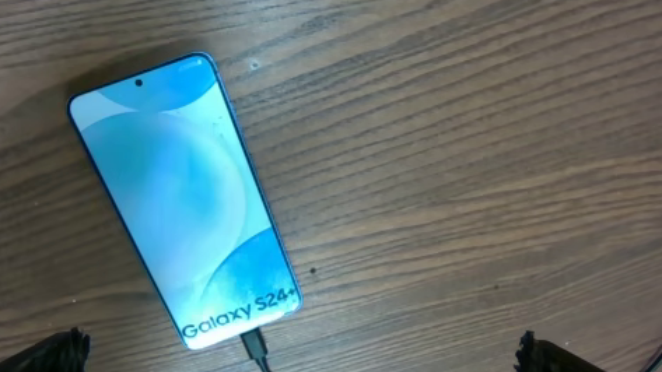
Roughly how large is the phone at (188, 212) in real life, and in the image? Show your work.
Real size ≈ 15.6 cm
Edges: (136, 75), (236, 335)
Apparent size = sqrt((236 - 136)^2 + (335 - 75)^2) = 279 px
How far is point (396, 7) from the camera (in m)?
0.24
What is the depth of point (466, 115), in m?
0.27
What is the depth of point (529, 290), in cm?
32.2
